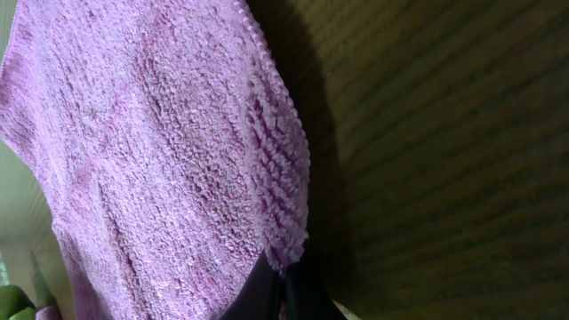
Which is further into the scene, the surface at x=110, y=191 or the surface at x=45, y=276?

The surface at x=45, y=276, I'd say.

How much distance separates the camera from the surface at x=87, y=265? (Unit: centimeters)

Around 23.1 centimeters.

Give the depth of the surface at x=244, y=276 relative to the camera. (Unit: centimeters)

Around 10.5 centimeters.

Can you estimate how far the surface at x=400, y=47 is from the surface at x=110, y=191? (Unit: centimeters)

I'd say 17.2 centimeters.

